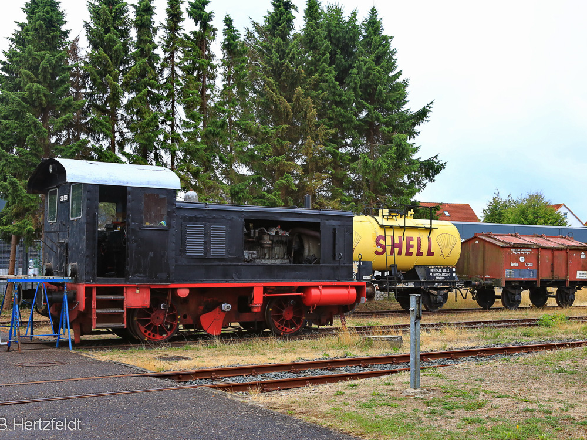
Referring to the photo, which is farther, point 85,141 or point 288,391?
point 85,141

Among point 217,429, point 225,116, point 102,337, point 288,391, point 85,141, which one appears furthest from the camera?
point 225,116

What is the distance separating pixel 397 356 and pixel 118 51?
15877 millimetres

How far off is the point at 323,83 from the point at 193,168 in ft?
33.3

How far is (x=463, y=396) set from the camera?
7.47 m

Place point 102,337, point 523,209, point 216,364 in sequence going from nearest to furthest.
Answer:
point 216,364 < point 102,337 < point 523,209

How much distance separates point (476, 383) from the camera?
8.37 meters

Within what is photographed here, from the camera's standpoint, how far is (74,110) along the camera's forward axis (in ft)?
66.7

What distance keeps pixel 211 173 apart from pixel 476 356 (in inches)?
572

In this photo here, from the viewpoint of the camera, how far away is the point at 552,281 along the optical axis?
2434 centimetres

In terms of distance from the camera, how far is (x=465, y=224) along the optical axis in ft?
133

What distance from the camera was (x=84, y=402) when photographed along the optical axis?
7.07 m

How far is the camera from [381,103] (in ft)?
97.3

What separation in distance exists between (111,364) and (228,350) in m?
2.79

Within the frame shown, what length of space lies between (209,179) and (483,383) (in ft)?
53.5

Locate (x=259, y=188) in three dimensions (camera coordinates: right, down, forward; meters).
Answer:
(-1.56, -1.43, 26.15)

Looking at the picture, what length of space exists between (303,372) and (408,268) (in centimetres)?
1102

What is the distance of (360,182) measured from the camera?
28675 millimetres

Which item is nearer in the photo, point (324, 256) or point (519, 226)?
point (324, 256)

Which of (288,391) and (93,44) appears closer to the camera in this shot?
(288,391)

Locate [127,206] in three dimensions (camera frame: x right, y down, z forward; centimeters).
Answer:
(-353, -28, 1222)

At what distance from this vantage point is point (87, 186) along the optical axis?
472 inches

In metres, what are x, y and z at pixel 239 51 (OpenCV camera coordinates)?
(-2.35, -7.36, 25.23)
